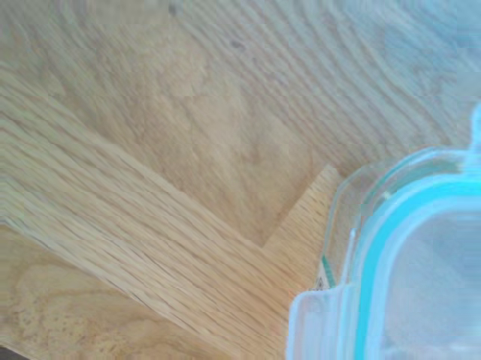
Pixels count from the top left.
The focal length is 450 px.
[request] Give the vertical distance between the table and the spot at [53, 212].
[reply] 0.0 in
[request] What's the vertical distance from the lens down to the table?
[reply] 7.4 in
